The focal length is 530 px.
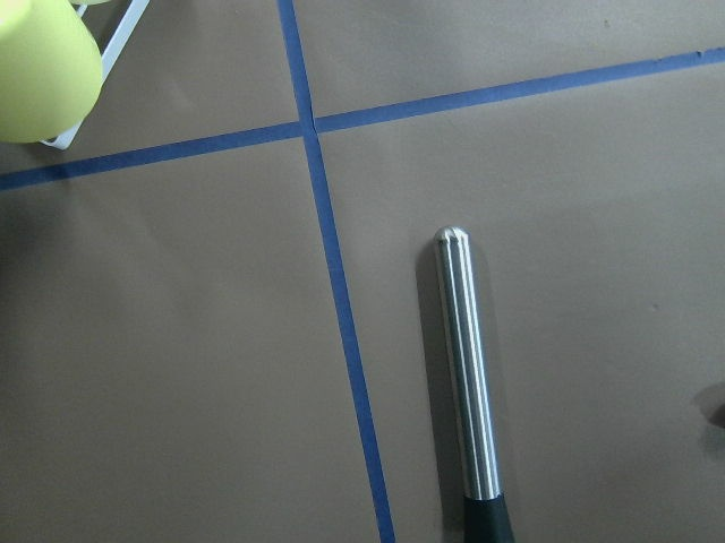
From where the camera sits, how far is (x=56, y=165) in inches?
12.96

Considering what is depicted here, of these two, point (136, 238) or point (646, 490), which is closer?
point (136, 238)

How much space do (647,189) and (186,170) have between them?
0.991 ft

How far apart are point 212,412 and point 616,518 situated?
283 mm

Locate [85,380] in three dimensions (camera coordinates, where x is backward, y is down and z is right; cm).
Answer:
(-33.6, 6.8, -17.7)

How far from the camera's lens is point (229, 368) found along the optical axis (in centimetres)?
34.1

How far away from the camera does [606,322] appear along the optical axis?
35.3cm

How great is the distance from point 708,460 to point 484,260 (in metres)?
0.211

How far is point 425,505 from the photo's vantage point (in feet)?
1.153

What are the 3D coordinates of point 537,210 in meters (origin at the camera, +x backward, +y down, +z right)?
(-0.347, -0.042, 0.115)

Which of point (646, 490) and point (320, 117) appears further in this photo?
point (646, 490)

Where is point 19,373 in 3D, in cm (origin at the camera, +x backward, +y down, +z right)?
(-33.3, 6.3, -21.8)

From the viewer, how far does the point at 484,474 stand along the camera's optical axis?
1.094 feet

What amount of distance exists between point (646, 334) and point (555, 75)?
18.3 cm

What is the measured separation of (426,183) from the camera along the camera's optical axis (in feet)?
1.125

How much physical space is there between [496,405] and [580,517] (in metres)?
0.098

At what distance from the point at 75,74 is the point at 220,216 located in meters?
0.124

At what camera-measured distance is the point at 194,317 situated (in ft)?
1.109

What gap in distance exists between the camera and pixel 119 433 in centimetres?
33.8

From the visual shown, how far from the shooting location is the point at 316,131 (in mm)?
338
